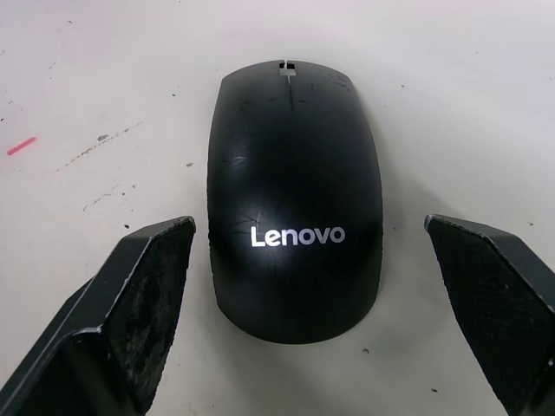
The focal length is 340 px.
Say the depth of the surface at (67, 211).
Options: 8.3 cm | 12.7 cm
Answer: 12.7 cm
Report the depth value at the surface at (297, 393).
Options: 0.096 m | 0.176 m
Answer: 0.096 m
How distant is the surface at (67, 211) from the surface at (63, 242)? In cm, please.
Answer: 1.2 cm
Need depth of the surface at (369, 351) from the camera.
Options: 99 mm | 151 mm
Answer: 99 mm
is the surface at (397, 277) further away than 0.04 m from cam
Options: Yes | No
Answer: Yes
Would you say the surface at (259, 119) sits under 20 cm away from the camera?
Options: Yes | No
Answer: Yes
